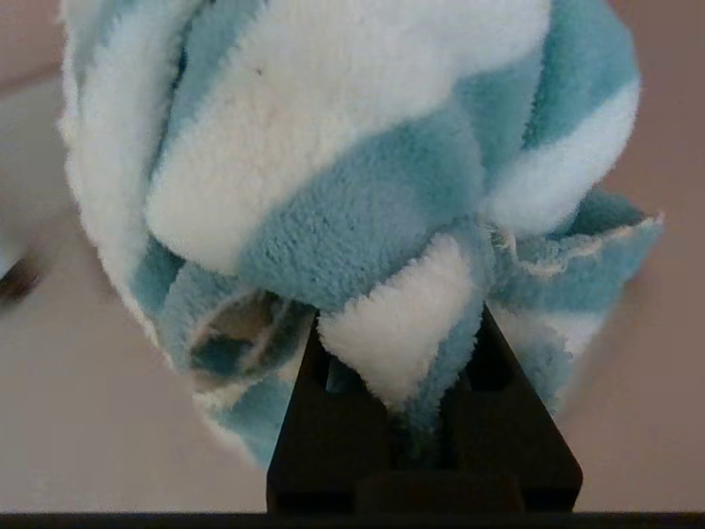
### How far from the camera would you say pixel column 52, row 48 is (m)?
Around 0.500 meters.

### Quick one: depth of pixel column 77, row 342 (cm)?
Around 47.1 centimeters.

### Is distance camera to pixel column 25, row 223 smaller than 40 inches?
Yes.

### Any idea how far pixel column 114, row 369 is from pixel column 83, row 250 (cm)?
Around 17.9 centimeters.

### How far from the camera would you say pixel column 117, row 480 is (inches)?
Around 14.9 inches.

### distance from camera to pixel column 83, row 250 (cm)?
Around 55.0 centimeters.

